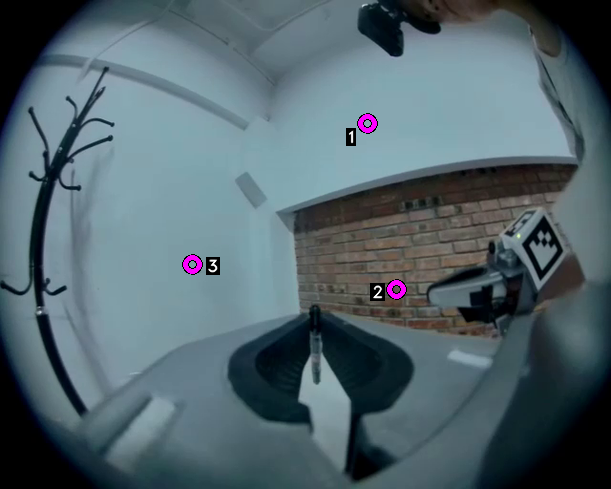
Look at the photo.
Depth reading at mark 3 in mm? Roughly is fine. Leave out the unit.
567
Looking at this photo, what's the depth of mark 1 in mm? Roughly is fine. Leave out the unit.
567
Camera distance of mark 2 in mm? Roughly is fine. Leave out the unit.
614
